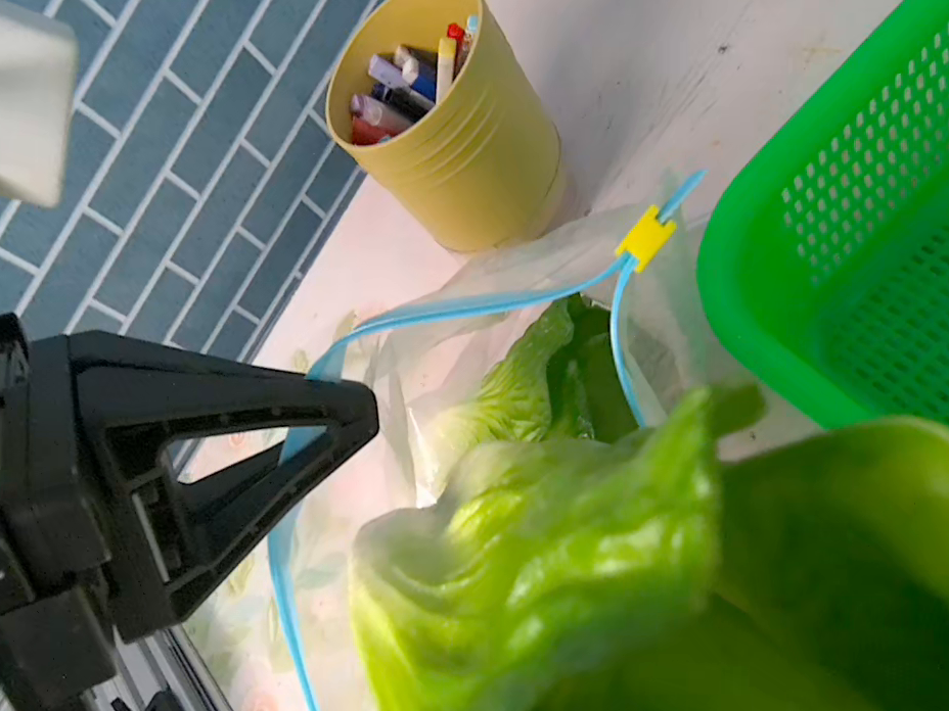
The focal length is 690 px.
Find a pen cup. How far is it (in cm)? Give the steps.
Location: (470, 167)
Edges: (365, 169), (527, 79)
Span in pixels = sqrt((527 - 365)^2 + (169 - 79)^2) = 185 px
Actual span: about 11.1 cm
Depth = focal length * actual span / span in pixels = 690 * 11.1 / 185 = 41.4 cm
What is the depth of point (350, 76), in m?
0.455
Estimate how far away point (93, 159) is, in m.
0.566
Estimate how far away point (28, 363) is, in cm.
16.1
